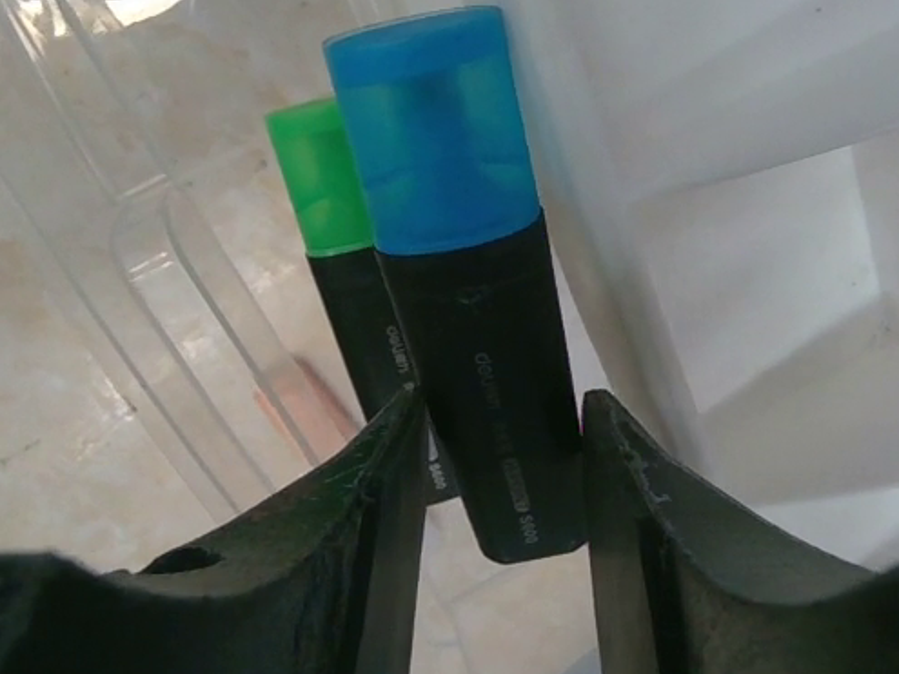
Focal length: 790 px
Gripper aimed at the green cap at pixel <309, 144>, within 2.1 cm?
No
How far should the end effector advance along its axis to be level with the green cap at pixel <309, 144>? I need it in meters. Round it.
About 0.05 m
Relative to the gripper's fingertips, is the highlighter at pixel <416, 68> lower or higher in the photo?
Higher
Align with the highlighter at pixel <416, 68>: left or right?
Left
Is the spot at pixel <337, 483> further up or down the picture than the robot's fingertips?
Down
